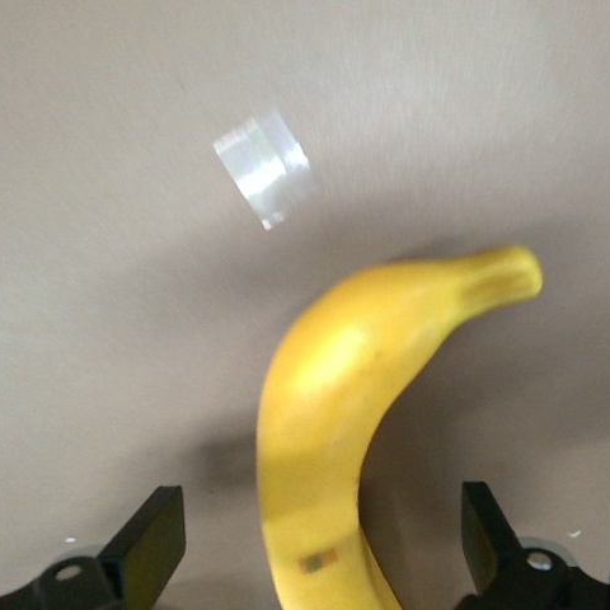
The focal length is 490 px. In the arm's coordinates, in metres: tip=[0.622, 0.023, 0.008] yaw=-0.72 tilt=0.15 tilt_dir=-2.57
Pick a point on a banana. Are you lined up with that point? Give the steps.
Banana: pixel (356, 348)
Where the gripper would land: (325, 496)
Error right in the image: about 0.012 m
Error up in the image: about 0.057 m
Image right, in the arm's axes = (cos(yaw), sin(yaw)) = (cos(-0.72), sin(-0.72)) = (0.752, -0.659)
Image up, in the arm's axes = (-sin(yaw), cos(yaw)) = (0.659, 0.752)
Move = error right * image right + error up * image up = 0.012 * (0.752, -0.659) + 0.057 * (0.659, 0.752) = (0.047, 0.035) m
New position = tip + move = (0.622, 0.023) + (0.047, 0.035) = (0.669, 0.058) m
Length of the move = sqrt(0.047^2 + 0.035^2) = 0.059 m
Lined up (within 0.02 m)? 0.059 >= 0.02, so no
